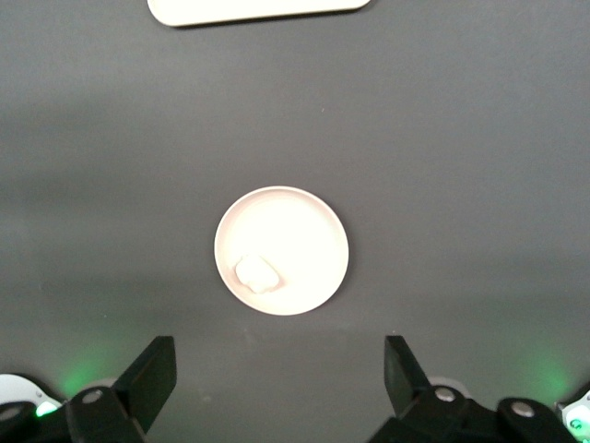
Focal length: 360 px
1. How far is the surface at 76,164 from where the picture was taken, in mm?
roughly 534 mm
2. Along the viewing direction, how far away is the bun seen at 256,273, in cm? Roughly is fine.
roughly 53 cm
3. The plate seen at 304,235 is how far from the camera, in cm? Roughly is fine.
roughly 53 cm
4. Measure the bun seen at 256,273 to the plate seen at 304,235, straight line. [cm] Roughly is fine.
roughly 9 cm
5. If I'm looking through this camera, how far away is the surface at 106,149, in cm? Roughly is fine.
roughly 53 cm
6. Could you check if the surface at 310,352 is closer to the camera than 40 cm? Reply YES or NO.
NO
